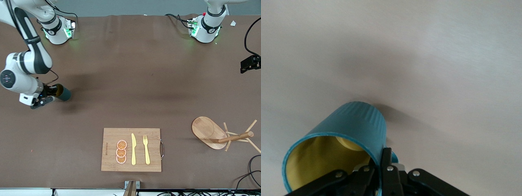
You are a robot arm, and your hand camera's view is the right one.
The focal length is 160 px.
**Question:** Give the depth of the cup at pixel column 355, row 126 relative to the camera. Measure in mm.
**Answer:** approximately 141 mm

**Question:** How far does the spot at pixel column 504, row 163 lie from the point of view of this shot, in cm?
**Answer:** approximately 23.7 cm

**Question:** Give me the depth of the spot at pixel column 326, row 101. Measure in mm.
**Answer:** approximately 244 mm

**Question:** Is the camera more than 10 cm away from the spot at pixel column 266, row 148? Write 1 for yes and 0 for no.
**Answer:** 1

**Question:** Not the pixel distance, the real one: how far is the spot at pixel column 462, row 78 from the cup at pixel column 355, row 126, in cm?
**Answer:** approximately 15.4 cm

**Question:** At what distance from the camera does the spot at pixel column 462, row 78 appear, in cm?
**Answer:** approximately 21.0 cm

